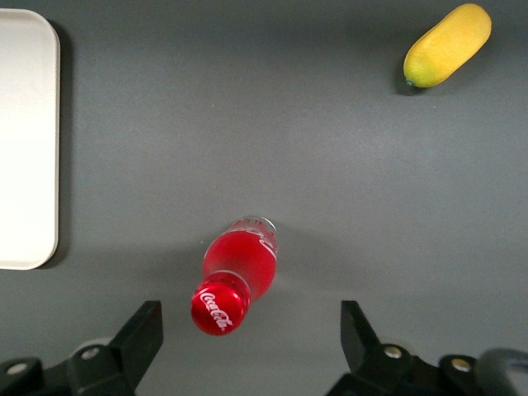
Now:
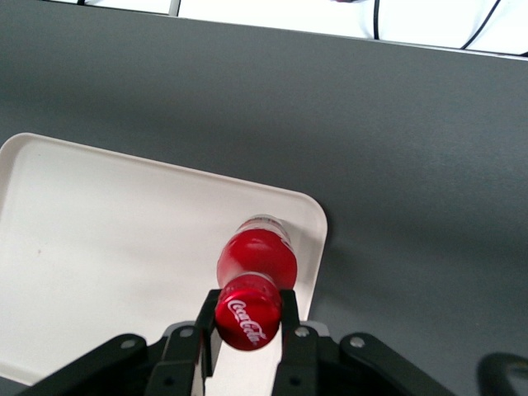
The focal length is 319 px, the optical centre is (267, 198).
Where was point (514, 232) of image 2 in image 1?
[231, 14]
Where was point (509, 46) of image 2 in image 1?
out of view
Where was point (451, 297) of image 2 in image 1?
[187, 85]
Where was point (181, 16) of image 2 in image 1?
out of view
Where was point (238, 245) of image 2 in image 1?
moved
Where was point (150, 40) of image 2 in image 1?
out of view
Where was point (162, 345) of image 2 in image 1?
on the gripper
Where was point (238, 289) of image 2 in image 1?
moved
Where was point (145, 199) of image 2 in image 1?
out of view
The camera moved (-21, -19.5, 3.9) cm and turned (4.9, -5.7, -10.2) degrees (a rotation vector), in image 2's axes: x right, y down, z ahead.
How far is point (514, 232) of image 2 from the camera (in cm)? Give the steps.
Same point in image 1: (231, 14)
Lens distortion: small
Without the rotation = (231, 14) rotated by (-4.9, 5.7, 10.2) degrees = (293, 48)
Disparity in x = 293 - 514 = -221 px
Pixels from centre = 293 - 267 = 26 px
Depth = (focal length * move right - pixels from centre * move ahead) / disparity = (319 * (-21) - 26 * 3.9) / (-221) = (-6699 - 101.4) / (-221) = -6800.4 / (-221) = 30.8 cm
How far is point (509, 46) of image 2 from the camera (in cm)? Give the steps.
Same point in image 1: out of view, so can't triangulate
Depth by eye ~ 31.4 cm
